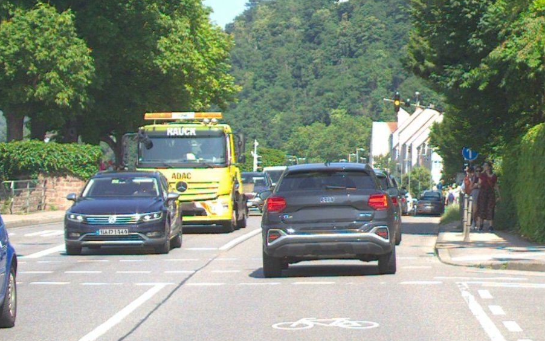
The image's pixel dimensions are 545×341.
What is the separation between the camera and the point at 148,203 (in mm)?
36946

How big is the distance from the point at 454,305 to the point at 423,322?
1.93 meters

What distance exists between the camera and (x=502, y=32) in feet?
155

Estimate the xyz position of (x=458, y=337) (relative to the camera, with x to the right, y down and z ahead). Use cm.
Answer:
(156, 138, 1720)

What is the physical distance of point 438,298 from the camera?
851 inches

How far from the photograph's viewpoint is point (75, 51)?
79511mm

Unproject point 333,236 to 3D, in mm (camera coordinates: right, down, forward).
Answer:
(784, 841, 26567)

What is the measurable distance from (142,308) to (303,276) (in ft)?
16.5

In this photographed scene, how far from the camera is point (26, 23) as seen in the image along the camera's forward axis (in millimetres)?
80138

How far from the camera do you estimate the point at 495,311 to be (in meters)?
19.9

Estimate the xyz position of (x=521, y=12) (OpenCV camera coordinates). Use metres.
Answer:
(5.66, -3.57, 46.99)

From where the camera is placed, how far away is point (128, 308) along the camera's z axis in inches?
821

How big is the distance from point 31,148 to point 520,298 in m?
50.9

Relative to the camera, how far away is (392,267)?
1080 inches

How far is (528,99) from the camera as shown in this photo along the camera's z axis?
4933cm
